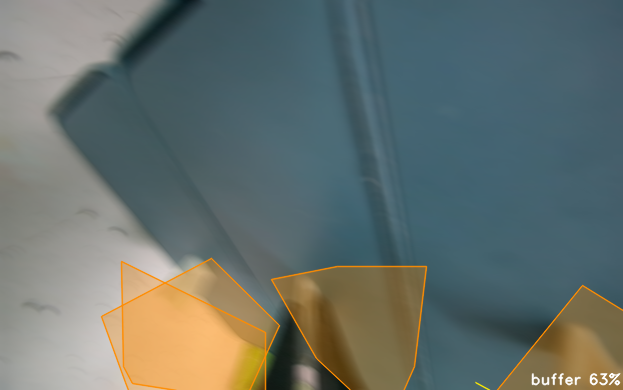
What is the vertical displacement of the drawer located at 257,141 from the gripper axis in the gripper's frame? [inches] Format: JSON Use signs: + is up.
{"up_in": 2.8}
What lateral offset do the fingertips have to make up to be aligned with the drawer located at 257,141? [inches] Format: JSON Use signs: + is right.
{"right_in": -0.5}
